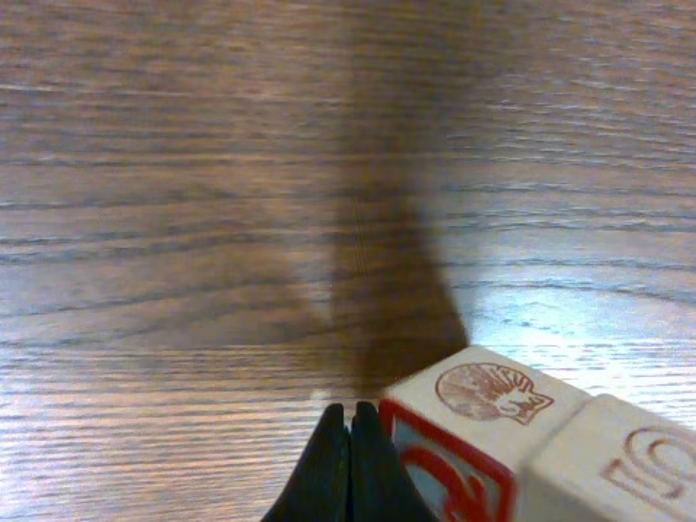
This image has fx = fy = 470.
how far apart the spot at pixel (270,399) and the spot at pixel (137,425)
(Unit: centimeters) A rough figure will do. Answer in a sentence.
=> As the crow flies, the spot at pixel (270,399) to the spot at pixel (137,425) is 3 centimetres.
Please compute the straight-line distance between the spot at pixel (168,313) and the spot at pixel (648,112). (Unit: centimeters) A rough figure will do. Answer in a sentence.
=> The 3D distance between the spot at pixel (168,313) and the spot at pixel (648,112) comes to 11 centimetres.
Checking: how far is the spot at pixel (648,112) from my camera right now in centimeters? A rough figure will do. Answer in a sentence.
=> Looking through the camera, the spot at pixel (648,112) is about 10 centimetres away.
